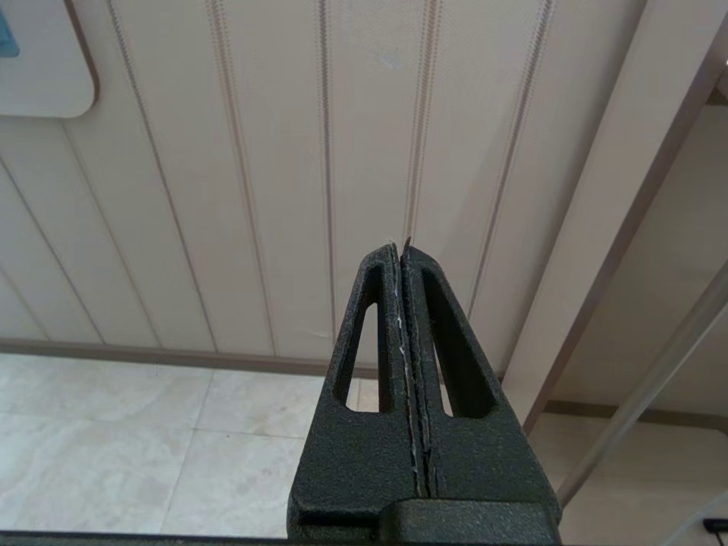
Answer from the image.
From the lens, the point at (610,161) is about 540mm away.
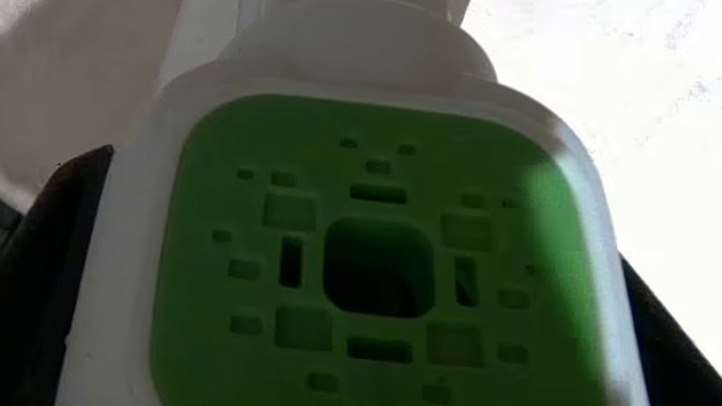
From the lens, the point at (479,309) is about 75mm away.
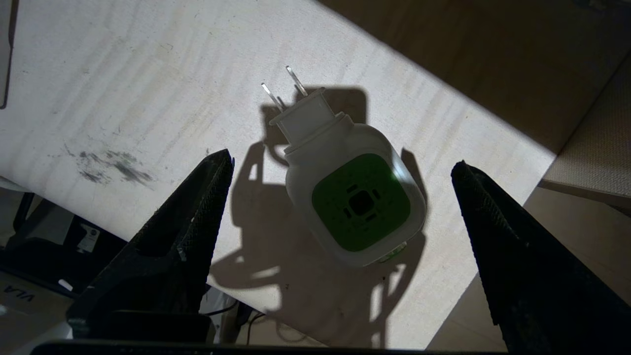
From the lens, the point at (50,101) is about 208mm away.
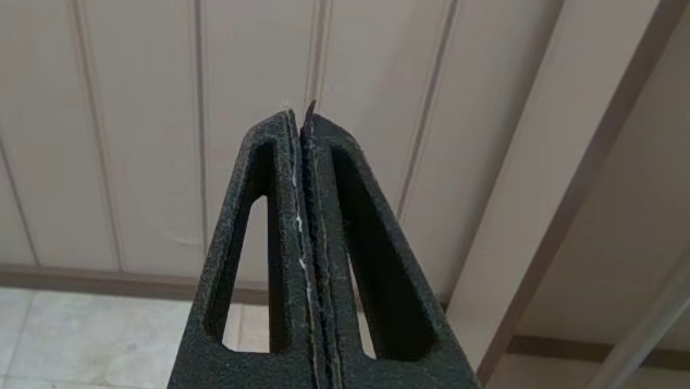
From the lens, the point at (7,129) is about 752mm away.
